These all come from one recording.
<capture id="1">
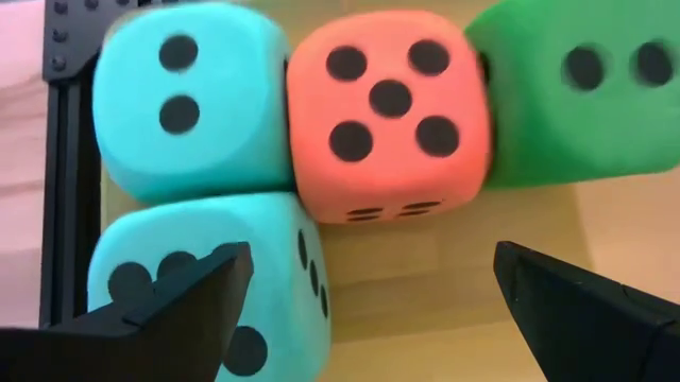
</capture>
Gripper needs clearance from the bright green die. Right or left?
left

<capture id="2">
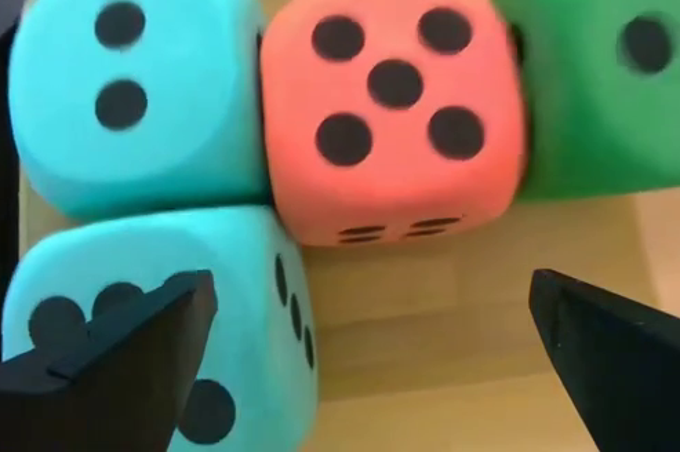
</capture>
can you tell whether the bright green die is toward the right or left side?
right

